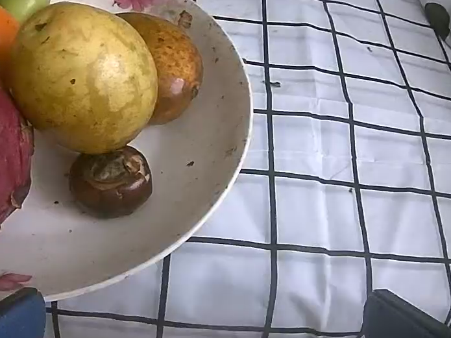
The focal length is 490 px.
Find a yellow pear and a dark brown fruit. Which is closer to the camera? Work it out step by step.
Yellow pear: pixel (83, 77), depth ≈ 16.0 cm
Dark brown fruit: pixel (111, 181), depth ≈ 19.5 cm
Depths: 16.0 < 19.5
Closer: yellow pear
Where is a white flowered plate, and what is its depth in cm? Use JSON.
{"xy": [206, 139], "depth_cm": 22.4}
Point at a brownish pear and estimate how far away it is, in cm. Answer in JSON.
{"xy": [173, 61], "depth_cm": 21.5}
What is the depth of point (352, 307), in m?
0.208
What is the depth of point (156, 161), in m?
0.225
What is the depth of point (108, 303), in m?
0.196
